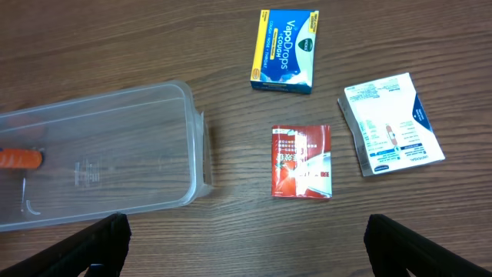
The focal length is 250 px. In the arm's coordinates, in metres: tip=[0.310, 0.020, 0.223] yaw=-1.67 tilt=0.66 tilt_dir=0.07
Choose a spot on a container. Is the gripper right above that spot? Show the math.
Container: pixel (120, 139)
Going straight down, the gripper lands at: (267, 204)
Offset right in the image ≈ -0.219 m
Offset up in the image ≈ 0.091 m
Image right, in the arm's axes = (cos(yaw), sin(yaw)) = (cos(-1.67), sin(-1.67)) = (-0.099, -0.995)
Image up, in the arm's axes = (-sin(yaw), cos(yaw)) = (0.995, -0.099)
Move = offset right × image right + offset up × image up = -0.219 × (-0.099, -0.995) + 0.091 × (0.995, -0.099) = (0.112, 0.209) m
Goal = tip + move = (0.310, 0.020) + (0.112, 0.209) = (0.422, 0.229) m
Distance to move = √(0.112² + 0.209²) = 0.237 m
Lined up (within 0.02 m)? 0.237 ≥ 0.02, so no
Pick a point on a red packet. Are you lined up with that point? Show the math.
Red packet: pixel (301, 142)
Going straight down, the gripper lands at: (267, 204)
Offset right in the image ≈ 0.044 m
Offset up in the image ≈ 0.074 m
Image right, in the arm's axes = (cos(yaw), sin(yaw)) = (cos(-1.67), sin(-1.67)) = (-0.099, -0.995)
Image up, in the arm's axes = (-sin(yaw), cos(yaw)) = (0.995, -0.099)
Move = offset right × image right + offset up × image up = 0.044 × (-0.099, -0.995) + 0.074 × (0.995, -0.099) = (0.069, -0.051) m
Goal = tip + move = (0.310, 0.020) + (0.069, -0.051) = (0.379, -0.031) m
Distance to move = √(0.069² + (-0.051)²) = 0.086 m
Lined up (within 0.02 m)? 0.086 ≥ 0.02, so no
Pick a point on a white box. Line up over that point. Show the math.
White box: pixel (397, 145)
Going straight down, the gripper lands at: (267, 204)
Offset right in the image ≈ 0.147 m
Offset up in the image ≈ 0.066 m
Image right, in the arm's axes = (cos(yaw), sin(yaw)) = (cos(-1.67), sin(-1.67)) = (-0.099, -0.995)
Image up, in the arm's axes = (-sin(yaw), cos(yaw)) = (0.995, -0.099)
Move = offset right × image right + offset up × image up = 0.147 × (-0.099, -0.995) + 0.066 × (0.995, -0.099) = (0.051, -0.153) m
Goal = tip + move = (0.310, 0.020) + (0.051, -0.153) = (0.361, -0.133) m
Distance to move = √(0.051² + (-0.153)²) = 0.161 m
Lined up to begin with (within 0.02 m)? 0.161 ≥ 0.02, so no
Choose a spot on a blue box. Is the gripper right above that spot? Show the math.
Blue box: pixel (282, 70)
Going straight down, the gripper lands at: (267, 204)
Offset right in the image ≈ 0.023 m
Offset up in the image ≈ 0.172 m
Image right, in the arm's axes = (cos(yaw), sin(yaw)) = (cos(-1.67), sin(-1.67)) = (-0.099, -0.995)
Image up, in the arm's axes = (-sin(yaw), cos(yaw)) = (0.995, -0.099)
Move = offset right × image right + offset up × image up = 0.023 × (-0.099, -0.995) + 0.172 × (0.995, -0.099) = (0.169, -0.040) m
Goal = tip + move = (0.310, 0.020) + (0.169, -0.040) = (0.479, -0.020) m
Distance to move = √(0.169² + (-0.040)²) = 0.174 m
Lined up (within 0.02 m)? 0.174 ≥ 0.02, so no
